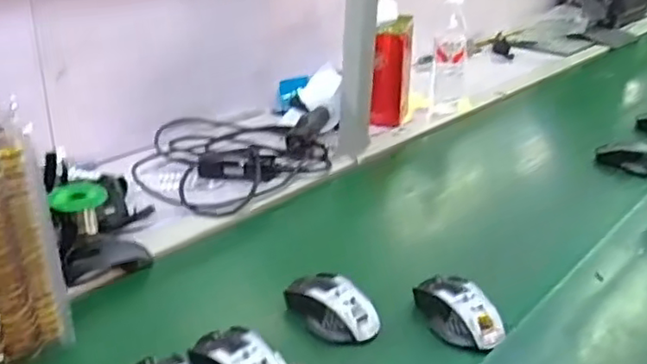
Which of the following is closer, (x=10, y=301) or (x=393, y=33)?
(x=10, y=301)

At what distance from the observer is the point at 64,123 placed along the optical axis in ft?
3.359

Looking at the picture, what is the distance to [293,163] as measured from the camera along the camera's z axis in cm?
106.0

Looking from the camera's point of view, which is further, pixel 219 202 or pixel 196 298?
pixel 196 298

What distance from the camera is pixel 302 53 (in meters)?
1.414

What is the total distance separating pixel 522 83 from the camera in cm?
198.4

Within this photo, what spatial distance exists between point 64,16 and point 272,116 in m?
0.474

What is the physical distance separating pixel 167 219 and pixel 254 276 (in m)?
0.355

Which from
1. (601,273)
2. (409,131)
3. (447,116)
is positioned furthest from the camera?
(447,116)

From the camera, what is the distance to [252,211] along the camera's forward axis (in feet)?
3.169

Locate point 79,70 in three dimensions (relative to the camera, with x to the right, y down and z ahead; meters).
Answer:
(-0.378, -0.173, 1.017)

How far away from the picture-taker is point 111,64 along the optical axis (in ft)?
3.485

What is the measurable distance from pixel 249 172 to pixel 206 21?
0.334 metres

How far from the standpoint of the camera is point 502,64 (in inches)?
78.98

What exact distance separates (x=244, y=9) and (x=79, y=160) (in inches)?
16.64

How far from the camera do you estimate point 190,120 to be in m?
1.232

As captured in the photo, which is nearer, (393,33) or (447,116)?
(393,33)

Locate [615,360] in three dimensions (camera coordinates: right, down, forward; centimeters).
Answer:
(31.5, 19.2, 69.5)

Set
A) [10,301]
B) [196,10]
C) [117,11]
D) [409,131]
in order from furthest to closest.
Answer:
[409,131] → [196,10] → [117,11] → [10,301]

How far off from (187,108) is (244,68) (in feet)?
0.491

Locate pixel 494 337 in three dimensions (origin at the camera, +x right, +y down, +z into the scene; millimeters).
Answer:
(186, 170, 703)

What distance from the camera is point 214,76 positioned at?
1.241 meters

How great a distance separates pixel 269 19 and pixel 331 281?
0.718 metres
